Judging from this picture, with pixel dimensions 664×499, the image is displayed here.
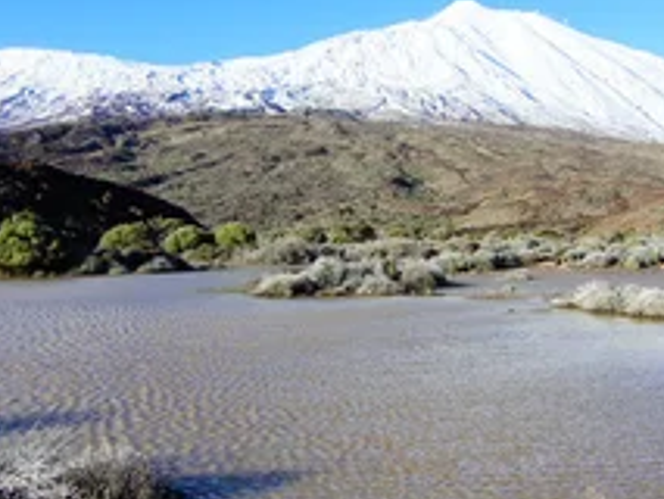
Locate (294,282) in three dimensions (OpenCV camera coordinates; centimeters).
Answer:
(-89, 83, 2369)

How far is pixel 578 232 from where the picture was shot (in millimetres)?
44032

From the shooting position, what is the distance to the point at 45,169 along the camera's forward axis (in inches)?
1733

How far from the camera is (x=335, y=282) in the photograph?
24487 millimetres

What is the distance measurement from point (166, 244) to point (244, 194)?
34.6 metres

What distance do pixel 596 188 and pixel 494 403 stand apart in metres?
51.7

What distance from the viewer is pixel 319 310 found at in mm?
20329

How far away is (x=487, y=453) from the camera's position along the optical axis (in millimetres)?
8406

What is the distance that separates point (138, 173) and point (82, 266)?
4796cm

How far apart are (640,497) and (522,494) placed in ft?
2.88

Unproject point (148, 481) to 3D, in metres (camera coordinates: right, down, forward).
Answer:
(-1.34, 1.71, 7.04)

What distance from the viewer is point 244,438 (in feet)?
30.0

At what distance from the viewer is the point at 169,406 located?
10.6m

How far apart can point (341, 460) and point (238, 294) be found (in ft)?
50.8

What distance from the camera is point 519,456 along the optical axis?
827 centimetres

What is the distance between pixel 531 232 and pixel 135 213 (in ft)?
60.4

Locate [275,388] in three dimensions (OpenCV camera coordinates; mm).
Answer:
(-662, 1681, 11553)

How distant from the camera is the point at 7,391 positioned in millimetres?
11347
